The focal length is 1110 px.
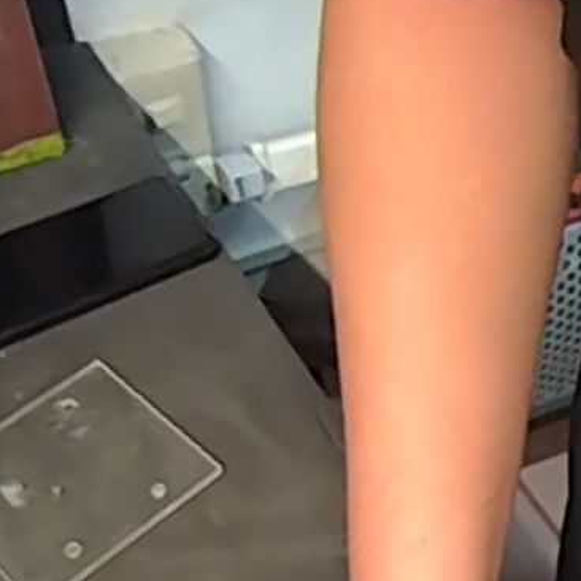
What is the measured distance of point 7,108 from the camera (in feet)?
2.297

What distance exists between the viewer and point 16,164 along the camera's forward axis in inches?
28.70

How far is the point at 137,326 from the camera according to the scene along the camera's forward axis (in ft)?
2.070

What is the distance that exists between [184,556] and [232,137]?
432 millimetres

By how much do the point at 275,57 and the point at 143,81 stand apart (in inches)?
4.29

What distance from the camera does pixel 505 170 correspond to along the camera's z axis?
1.243 feet

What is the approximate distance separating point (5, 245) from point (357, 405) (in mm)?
349

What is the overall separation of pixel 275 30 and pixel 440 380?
53.3 cm

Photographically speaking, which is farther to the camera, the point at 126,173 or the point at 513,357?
the point at 126,173

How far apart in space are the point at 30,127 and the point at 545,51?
43.0cm

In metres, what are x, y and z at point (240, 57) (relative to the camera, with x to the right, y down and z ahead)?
(-0.036, -0.171, 0.852)

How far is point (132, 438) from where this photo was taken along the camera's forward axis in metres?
0.570

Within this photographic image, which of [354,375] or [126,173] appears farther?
[126,173]

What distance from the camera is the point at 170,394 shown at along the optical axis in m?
0.598

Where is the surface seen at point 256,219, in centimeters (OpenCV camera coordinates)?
(-2.9, -6.1, 99.8)

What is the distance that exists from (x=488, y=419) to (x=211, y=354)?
10.26 inches

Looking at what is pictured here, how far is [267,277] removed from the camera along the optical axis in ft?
3.457

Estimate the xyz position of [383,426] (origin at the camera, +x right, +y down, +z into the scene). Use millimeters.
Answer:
(32, 47, 381)

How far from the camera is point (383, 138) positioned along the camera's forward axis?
0.376 meters

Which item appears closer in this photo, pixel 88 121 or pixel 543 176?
pixel 543 176

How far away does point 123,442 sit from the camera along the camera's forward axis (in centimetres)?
56.9
